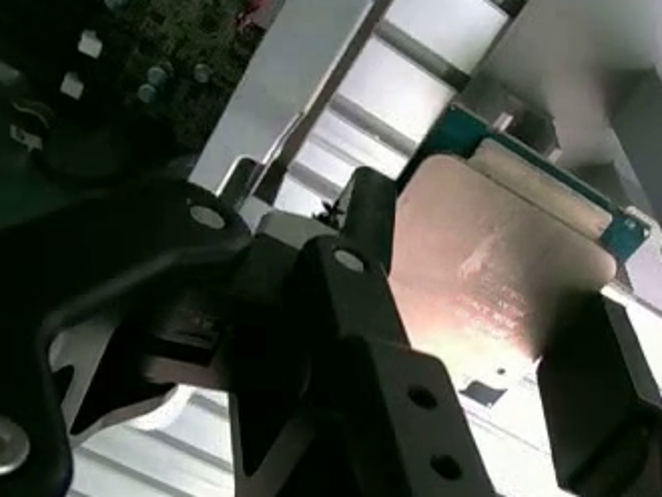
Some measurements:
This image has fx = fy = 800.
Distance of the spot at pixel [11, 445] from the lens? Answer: 67 mm
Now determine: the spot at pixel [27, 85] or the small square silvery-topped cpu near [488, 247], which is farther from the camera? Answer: the spot at pixel [27, 85]
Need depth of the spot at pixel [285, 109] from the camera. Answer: 199 mm
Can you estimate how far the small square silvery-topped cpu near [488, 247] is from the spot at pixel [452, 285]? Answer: 10 mm
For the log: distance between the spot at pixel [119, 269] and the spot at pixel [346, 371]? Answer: 28 mm
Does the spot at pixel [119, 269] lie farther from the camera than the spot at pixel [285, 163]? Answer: no
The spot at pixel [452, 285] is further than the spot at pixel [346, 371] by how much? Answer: 59 mm
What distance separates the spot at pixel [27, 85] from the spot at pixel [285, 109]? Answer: 202 mm
